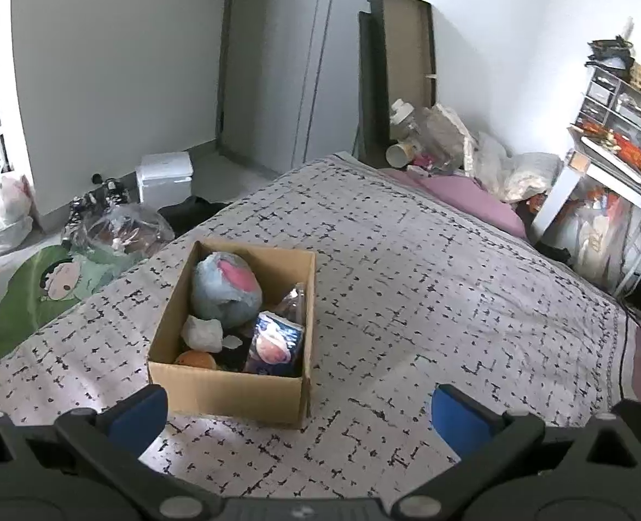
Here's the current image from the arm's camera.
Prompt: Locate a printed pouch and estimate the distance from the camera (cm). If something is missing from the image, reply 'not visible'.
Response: (275,343), 41.7 centimetres

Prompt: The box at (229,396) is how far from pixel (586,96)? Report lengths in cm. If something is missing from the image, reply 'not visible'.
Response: 104.6

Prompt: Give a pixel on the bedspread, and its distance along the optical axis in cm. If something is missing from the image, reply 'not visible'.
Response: (442,277), 64.8 centimetres

